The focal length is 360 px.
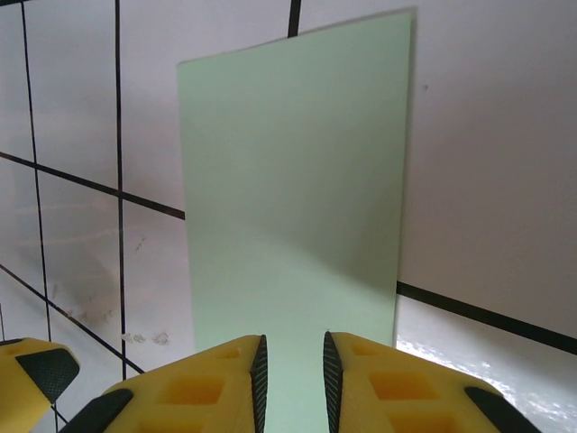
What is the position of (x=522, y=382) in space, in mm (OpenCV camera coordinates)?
(62, 43, 93)

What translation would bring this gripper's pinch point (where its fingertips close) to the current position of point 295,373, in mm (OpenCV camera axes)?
(1, 25, 45)

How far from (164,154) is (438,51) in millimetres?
118

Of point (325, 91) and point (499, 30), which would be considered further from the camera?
point (325, 91)

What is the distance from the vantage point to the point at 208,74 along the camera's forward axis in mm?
138

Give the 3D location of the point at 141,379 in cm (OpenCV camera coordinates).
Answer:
(-2.8, 3.1, 6.8)

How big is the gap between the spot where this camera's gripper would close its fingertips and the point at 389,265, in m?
0.04

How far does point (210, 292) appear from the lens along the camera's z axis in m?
0.16

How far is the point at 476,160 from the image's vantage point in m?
0.09

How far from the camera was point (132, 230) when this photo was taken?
0.606 feet

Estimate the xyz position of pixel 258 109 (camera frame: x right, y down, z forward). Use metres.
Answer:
(-0.011, -0.040, 0.127)

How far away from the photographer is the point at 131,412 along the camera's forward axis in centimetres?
5.8

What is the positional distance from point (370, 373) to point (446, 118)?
0.219ft

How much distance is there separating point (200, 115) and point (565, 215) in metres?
0.12

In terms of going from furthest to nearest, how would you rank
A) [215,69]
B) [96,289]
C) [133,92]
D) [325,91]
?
[96,289] > [133,92] > [215,69] > [325,91]

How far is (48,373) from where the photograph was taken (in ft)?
0.57

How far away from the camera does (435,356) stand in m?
0.10

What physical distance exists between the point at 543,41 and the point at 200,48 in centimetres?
11.2

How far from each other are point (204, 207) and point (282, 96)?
2.30 inches

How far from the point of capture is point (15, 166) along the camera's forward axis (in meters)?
0.26

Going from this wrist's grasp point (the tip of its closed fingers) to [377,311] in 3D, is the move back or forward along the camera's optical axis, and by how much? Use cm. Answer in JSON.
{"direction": "forward", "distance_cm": 2.1}

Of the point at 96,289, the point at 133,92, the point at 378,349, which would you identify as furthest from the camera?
the point at 96,289

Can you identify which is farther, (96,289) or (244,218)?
(96,289)

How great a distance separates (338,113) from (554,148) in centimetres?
5.7

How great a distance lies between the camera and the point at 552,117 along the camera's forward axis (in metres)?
0.08

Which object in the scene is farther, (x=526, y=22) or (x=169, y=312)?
(x=169, y=312)

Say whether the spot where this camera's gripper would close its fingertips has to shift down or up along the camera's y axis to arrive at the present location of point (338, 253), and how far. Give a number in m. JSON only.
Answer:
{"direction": "up", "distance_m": 0.024}
